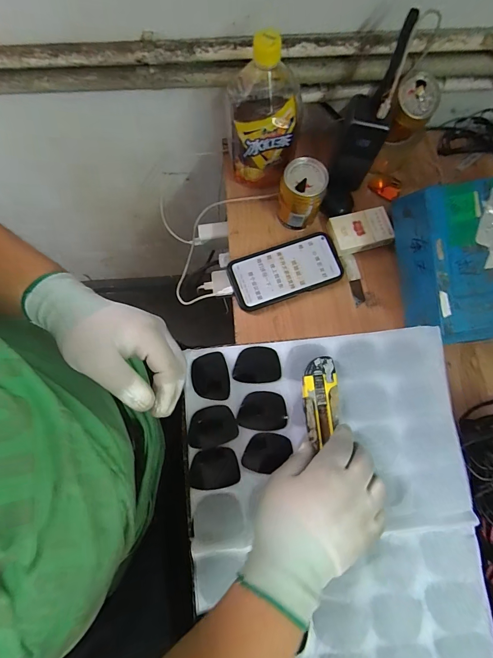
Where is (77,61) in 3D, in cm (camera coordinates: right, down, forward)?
(-20.5, -32.5, 40.6)

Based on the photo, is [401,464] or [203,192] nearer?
[401,464]

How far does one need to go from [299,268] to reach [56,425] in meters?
0.366

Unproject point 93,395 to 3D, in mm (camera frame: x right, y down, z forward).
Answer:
(-150, 65, 333)

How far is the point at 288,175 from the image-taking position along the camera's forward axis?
1.475ft

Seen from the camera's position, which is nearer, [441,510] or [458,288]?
[441,510]

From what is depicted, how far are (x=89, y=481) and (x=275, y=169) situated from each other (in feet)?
1.539

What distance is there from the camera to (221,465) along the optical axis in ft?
1.388

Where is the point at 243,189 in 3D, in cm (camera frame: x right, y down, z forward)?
(-0.5, -22.3, 53.5)

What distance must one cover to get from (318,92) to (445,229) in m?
0.276

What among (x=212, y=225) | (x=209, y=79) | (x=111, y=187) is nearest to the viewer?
(x=209, y=79)

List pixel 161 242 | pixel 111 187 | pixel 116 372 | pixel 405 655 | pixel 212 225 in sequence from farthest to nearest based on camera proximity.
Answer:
pixel 161 242
pixel 111 187
pixel 212 225
pixel 405 655
pixel 116 372

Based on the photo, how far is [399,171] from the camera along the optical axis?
0.566 metres

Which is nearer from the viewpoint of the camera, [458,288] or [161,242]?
[458,288]

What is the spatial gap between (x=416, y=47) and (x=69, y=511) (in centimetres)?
64.2

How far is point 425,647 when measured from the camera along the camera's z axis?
0.344 m

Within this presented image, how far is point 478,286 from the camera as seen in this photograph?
0.401 metres

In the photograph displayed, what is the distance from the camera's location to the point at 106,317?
282 mm

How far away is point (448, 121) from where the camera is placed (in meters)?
0.583

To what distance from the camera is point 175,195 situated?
0.732 m

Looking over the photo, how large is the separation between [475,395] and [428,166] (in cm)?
38.3

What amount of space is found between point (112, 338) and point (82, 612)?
8.98 inches

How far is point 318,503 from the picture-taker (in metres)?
0.275
